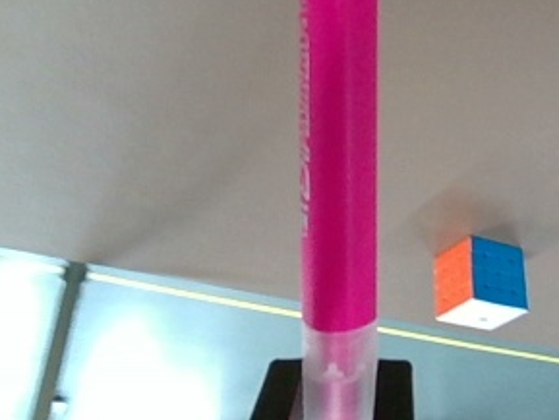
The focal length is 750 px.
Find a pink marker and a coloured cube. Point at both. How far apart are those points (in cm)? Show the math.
Pink marker: pixel (339, 93), depth ≈ 12.8 cm
Coloured cube: pixel (482, 279), depth ≈ 65.5 cm
Gap across the image ≈ 17.1 cm
Depth gap = 65.5 - 12.8 = 52.7 cm
Straight-line distance = √(gap across the image² + depth gap²) = √(17.1² + 52.7²) = 55.4 cm
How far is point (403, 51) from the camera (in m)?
0.448
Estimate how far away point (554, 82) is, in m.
0.472
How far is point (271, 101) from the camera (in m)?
0.491
